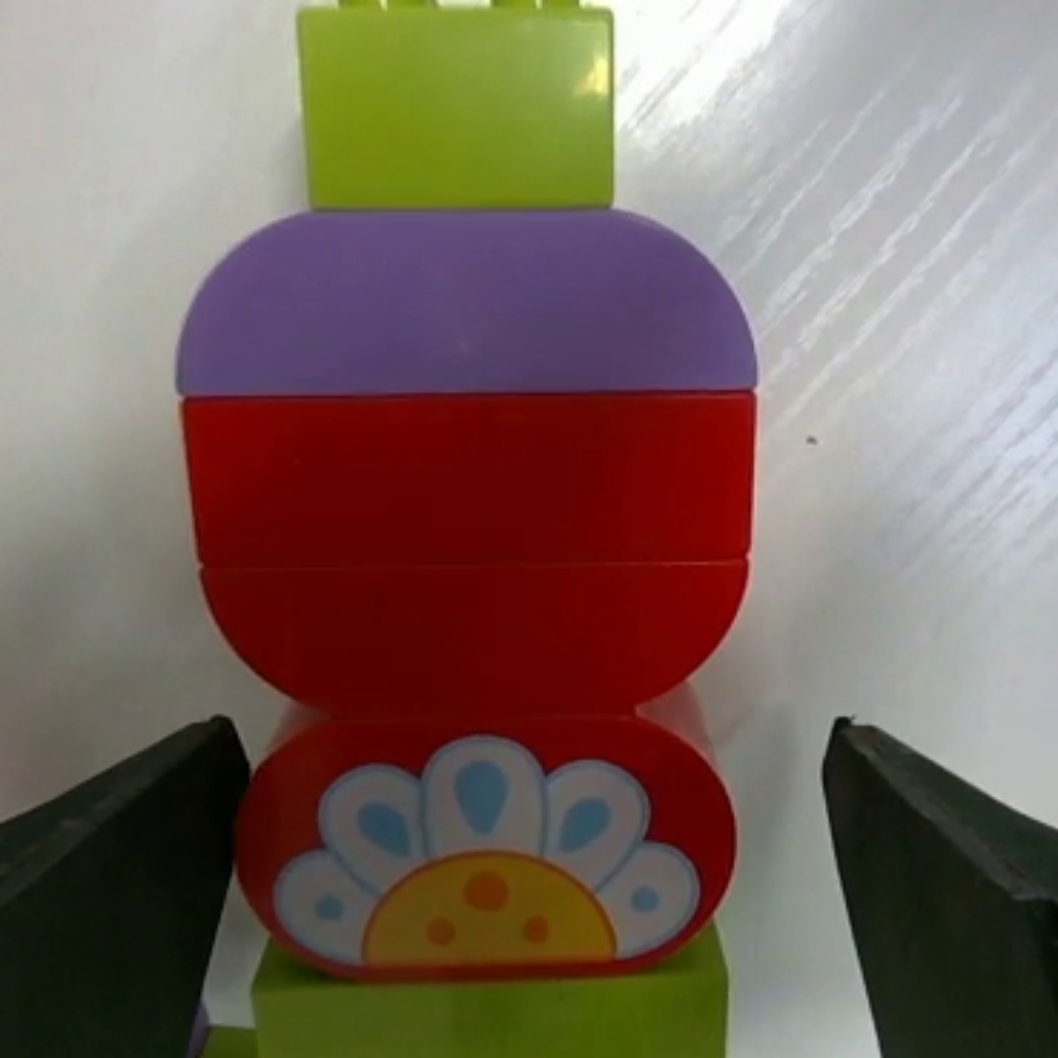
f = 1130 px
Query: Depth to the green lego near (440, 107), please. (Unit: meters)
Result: 0.114 meters or so.
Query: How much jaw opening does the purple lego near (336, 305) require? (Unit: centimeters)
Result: Probably around 1.8 centimeters.
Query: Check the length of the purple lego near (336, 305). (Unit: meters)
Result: Somewhere around 0.058 meters.
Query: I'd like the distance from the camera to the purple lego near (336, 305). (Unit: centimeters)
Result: Around 12.0 centimeters.
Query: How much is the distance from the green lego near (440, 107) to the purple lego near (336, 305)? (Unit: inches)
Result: Best guess: 0.9 inches.
